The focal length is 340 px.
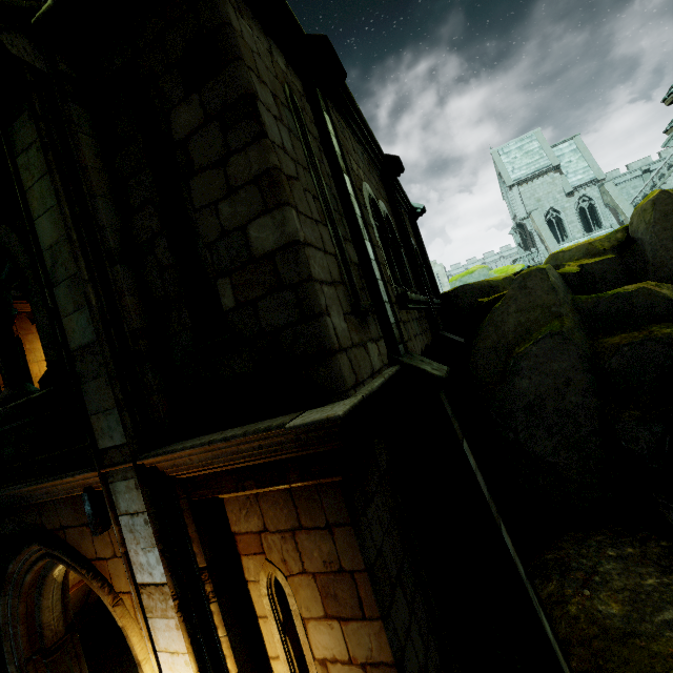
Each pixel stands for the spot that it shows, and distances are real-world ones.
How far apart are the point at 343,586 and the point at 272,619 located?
879 mm

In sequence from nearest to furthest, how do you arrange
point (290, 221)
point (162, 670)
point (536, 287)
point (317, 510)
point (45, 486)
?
1. point (290, 221)
2. point (317, 510)
3. point (162, 670)
4. point (45, 486)
5. point (536, 287)

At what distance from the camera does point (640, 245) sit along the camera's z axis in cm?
993

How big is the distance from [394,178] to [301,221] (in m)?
6.18

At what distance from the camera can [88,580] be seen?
370 cm

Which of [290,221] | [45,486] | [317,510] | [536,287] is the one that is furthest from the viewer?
[536,287]

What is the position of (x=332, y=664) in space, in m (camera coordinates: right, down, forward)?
(-0.03, 2.85, 2.93)

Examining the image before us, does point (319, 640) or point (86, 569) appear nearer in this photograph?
point (319, 640)

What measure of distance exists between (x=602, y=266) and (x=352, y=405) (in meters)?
11.3

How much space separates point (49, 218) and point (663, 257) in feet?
43.6

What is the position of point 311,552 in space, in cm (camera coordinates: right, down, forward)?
(-21, 187, 291)

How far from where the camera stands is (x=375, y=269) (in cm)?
444

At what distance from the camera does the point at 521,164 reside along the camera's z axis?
129 ft

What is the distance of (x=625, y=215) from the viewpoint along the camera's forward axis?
109 ft

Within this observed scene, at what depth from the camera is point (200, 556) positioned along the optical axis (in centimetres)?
306

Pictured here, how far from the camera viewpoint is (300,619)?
300 centimetres

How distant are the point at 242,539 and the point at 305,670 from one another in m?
1.38

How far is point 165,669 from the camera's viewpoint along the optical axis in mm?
3084

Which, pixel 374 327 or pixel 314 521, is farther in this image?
pixel 374 327

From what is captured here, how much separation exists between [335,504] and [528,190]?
1823 inches

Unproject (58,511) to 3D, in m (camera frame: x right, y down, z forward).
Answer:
(-3.14, 1.97, 3.79)

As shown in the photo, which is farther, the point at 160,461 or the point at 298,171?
the point at 298,171

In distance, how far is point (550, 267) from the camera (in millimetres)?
9219
